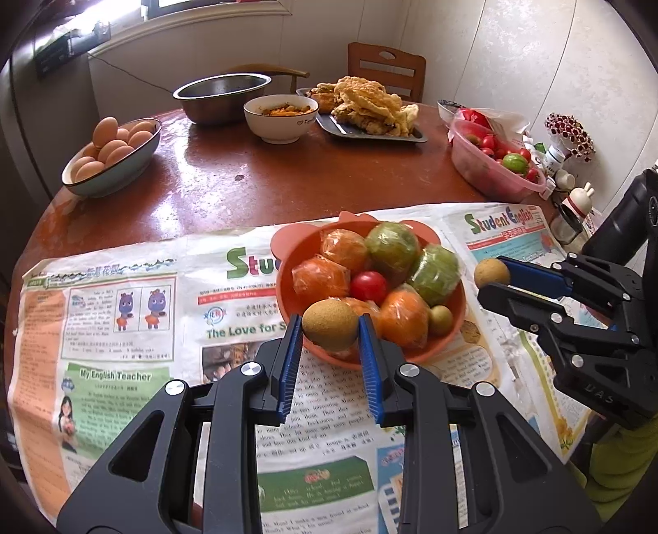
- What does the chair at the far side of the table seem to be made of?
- The chair seems to be made of wood.
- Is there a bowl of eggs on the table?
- Yes, there is.
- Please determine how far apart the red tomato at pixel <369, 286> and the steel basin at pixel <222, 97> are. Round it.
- I get 14 inches.
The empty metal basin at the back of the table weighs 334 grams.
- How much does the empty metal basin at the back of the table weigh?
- The metal basin weighs 334 grams.
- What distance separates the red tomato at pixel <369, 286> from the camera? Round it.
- I'd estimate 7 inches.
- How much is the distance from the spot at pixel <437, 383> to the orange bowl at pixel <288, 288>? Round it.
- It comes to 5 inches.
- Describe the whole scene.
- Black gripper arms with blue tips reach over a reddish-brown table partly covered with printed newspaper. A bowl of wrapped and unwrapped produce sits on the paper, with one gripper off to the right holding a small round brownish item. Farther back are a bowl of eggs, a metal basin, a white bowl of food, a tray of fried-looking food and a pink container of red produce.
